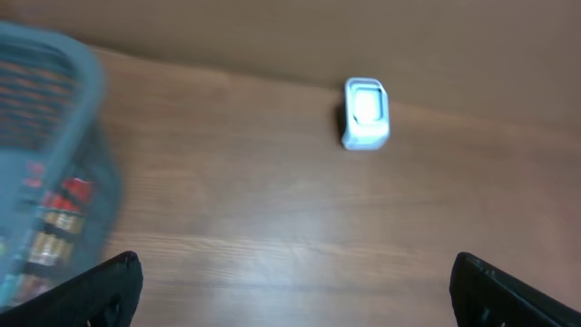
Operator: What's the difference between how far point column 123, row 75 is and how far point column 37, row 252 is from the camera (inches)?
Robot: Approximately 14.9 inches.
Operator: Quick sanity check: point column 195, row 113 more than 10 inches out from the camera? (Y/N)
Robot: Y.
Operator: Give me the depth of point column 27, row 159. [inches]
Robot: Approximately 18.8 inches.
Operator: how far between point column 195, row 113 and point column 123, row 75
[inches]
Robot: Approximately 6.9 inches.
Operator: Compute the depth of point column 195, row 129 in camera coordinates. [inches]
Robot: Approximately 23.7 inches.
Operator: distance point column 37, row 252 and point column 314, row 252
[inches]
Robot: Approximately 15.8 inches.
